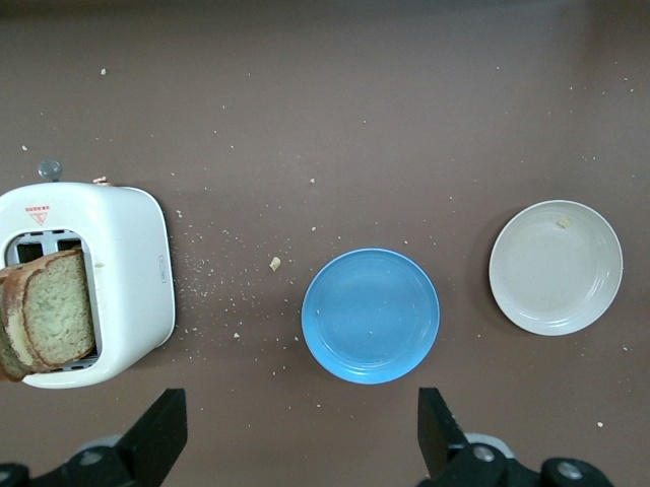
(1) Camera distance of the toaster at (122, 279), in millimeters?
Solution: 424 millimeters
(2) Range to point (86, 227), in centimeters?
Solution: 40.6 centimeters
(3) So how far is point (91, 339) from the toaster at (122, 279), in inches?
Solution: 2.8 inches
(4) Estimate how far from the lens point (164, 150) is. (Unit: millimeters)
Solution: 557 millimeters
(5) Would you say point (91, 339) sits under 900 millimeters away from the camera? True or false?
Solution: true
